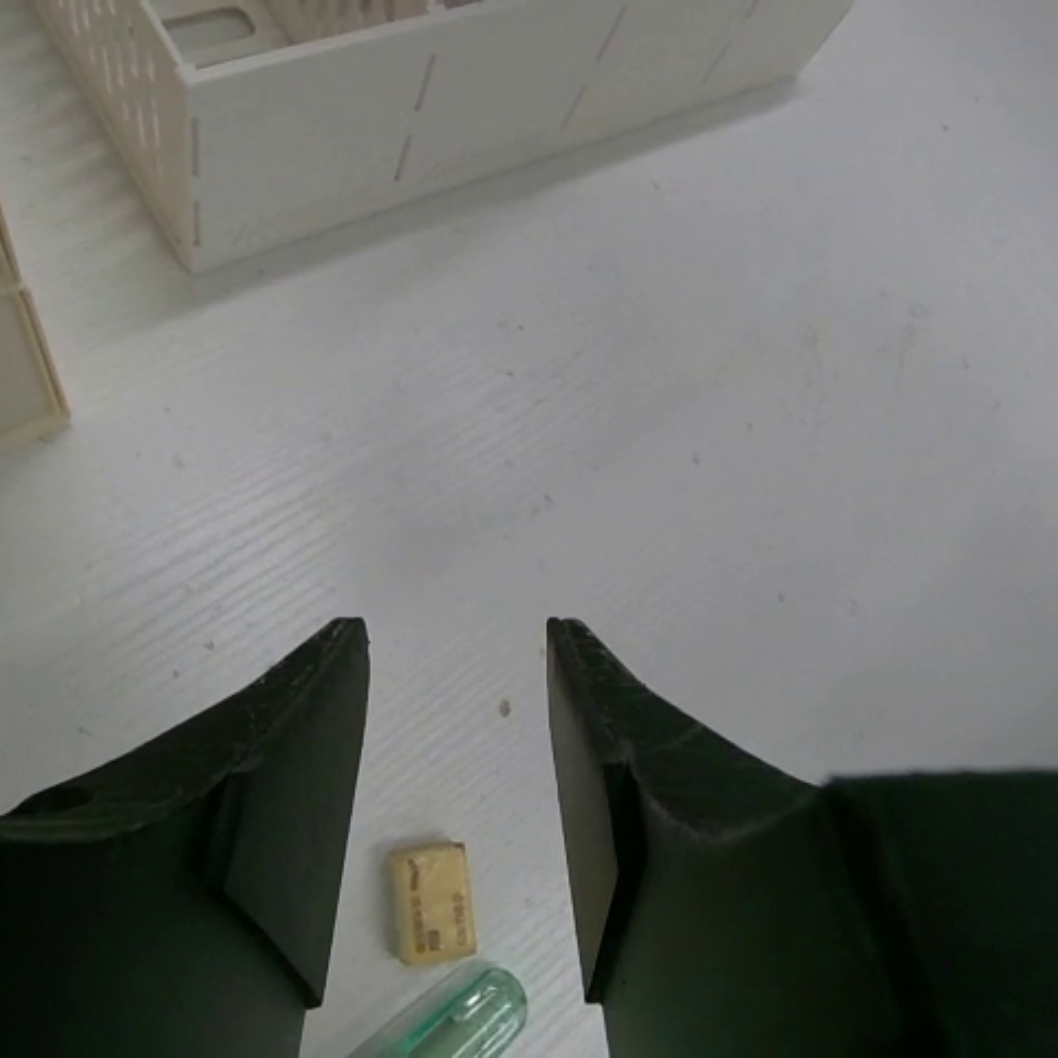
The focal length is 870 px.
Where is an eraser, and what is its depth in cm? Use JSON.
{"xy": [426, 876], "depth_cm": 25.8}
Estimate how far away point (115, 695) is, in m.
0.26
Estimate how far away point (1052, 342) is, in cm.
42.9
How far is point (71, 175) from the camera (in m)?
0.30
